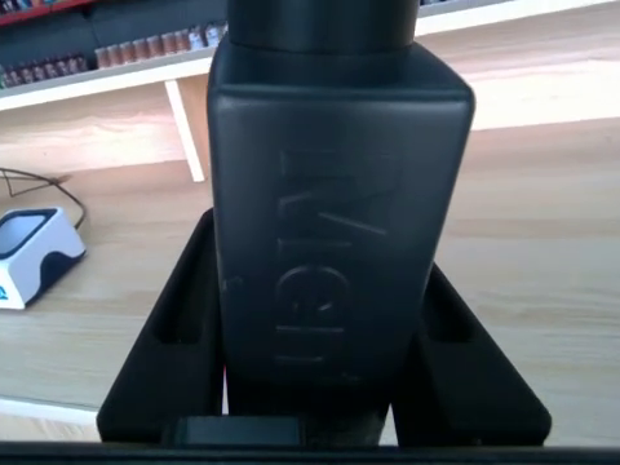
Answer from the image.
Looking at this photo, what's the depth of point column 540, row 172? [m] 0.495 meters
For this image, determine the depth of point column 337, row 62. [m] 0.061 meters
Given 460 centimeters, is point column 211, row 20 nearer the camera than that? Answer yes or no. yes
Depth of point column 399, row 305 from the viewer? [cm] 7.5 centimeters
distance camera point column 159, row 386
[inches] 2.6 inches
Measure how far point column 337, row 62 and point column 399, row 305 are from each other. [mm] 41 millimeters
